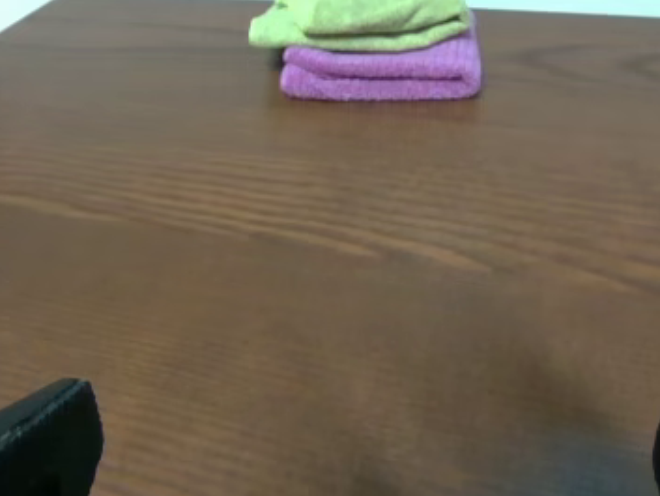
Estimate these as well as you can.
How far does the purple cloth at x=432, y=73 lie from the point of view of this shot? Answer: 17.4 inches.
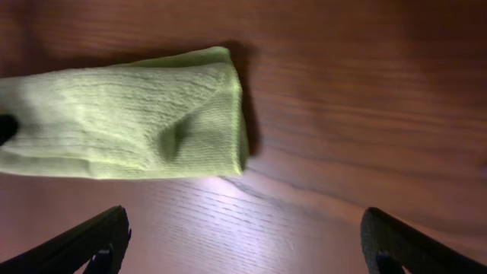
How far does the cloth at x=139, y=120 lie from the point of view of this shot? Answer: 7.1 inches.
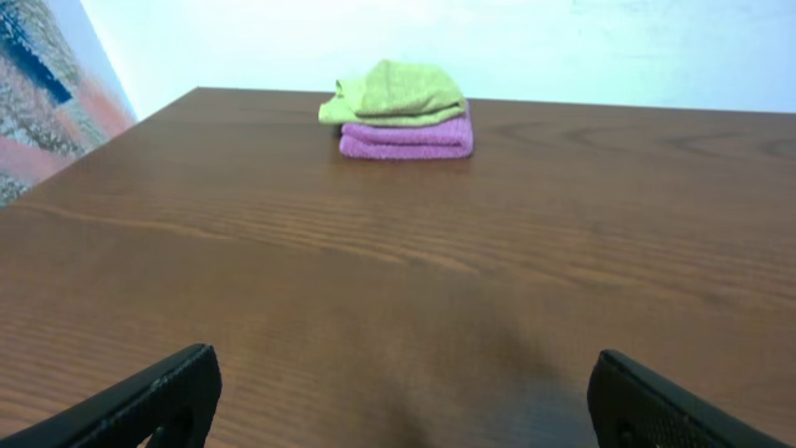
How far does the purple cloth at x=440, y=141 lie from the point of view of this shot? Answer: 17.4 inches.
